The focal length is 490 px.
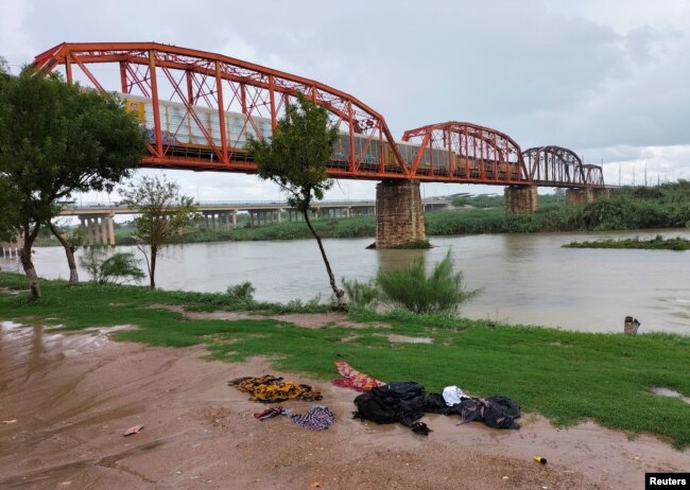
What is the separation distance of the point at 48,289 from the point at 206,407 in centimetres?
1670

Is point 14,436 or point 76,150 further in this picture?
point 76,150

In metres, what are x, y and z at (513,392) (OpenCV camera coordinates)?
(2.02, 1.78, 5.94)

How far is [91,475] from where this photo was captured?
4.48 meters

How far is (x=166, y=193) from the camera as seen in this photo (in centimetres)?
1975

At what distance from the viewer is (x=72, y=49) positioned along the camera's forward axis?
28938 millimetres

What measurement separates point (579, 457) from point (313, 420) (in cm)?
261

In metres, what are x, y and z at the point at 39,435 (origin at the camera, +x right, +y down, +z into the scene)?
(-3.38, 2.11, 5.47)

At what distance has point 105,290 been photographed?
1783 cm

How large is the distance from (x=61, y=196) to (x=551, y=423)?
13590 mm

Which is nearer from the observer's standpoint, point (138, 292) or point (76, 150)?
point (76, 150)

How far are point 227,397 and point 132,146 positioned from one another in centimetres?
1041

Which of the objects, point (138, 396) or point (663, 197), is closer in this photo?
point (138, 396)

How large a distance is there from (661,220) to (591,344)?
210ft

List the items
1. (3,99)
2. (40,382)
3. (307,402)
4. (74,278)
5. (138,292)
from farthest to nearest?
(74,278) > (138,292) > (3,99) > (40,382) > (307,402)

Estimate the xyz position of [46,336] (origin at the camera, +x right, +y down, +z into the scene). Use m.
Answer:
(-6.33, 1.95, 10.47)

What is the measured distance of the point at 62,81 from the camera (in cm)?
1387

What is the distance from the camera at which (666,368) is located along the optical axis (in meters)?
7.26

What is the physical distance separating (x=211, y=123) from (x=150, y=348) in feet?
89.7

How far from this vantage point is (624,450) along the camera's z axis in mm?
4547

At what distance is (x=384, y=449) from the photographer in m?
4.73

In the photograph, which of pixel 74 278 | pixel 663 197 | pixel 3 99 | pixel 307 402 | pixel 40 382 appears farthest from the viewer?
pixel 663 197

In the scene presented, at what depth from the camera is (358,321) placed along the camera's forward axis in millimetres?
11578
